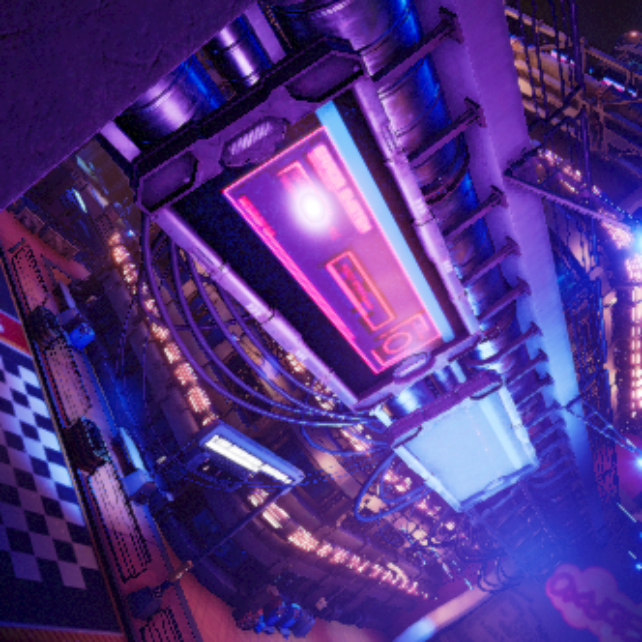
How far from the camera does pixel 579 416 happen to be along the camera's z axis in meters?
18.1

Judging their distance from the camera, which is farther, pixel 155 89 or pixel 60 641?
pixel 60 641

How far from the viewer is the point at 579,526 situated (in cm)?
3135

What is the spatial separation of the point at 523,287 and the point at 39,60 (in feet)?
34.5

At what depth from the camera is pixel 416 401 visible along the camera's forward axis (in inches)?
625

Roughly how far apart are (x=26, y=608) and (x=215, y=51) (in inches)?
625

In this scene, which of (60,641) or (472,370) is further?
(60,641)

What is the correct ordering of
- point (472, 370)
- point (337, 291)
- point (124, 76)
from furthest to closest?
point (472, 370) → point (337, 291) → point (124, 76)

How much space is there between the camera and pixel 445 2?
312 inches

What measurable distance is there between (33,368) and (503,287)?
22089mm

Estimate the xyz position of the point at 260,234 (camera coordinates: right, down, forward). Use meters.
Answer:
(-0.81, -1.16, 8.58)

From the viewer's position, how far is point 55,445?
24647 millimetres

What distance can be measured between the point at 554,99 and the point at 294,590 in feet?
84.8

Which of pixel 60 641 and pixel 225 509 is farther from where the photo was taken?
pixel 225 509

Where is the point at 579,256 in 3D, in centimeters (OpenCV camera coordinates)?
(1080, -265, 2528)

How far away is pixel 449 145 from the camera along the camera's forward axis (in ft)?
32.2

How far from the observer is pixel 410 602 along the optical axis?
41.7 meters

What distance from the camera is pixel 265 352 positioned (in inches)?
482

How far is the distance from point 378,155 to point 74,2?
433cm

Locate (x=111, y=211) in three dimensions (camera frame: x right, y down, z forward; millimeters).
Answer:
(-20981, -10882, 64393)

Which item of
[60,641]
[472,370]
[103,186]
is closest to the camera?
[472,370]

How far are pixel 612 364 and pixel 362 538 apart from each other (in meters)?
16.1

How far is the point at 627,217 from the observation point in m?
8.84
